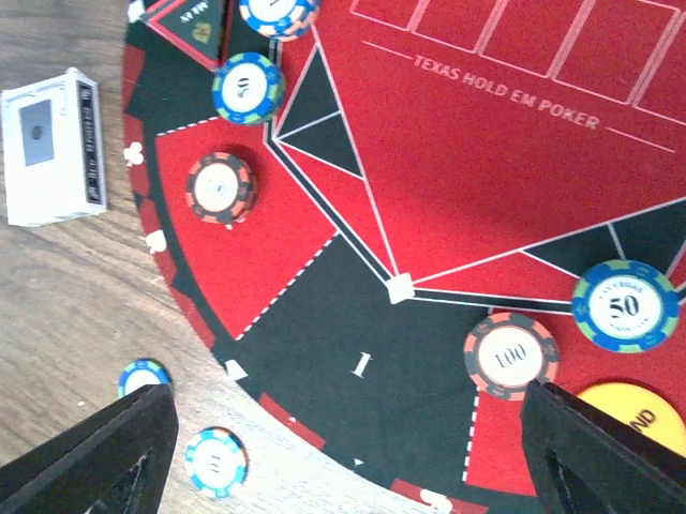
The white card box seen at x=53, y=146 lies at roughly twenty-seven centimetres from the camera.
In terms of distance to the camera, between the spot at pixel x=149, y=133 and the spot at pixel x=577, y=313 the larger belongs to the spot at pixel x=149, y=133.
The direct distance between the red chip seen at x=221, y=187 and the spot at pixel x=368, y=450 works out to sixteen centimetres.
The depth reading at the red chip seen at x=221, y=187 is twenty-three centimetres.
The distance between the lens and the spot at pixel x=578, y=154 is nineteen centimetres.
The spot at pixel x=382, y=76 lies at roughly twenty-two centimetres from the camera.
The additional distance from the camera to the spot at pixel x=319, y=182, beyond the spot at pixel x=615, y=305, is five centimetres.
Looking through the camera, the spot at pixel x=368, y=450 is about twenty-two centimetres away.
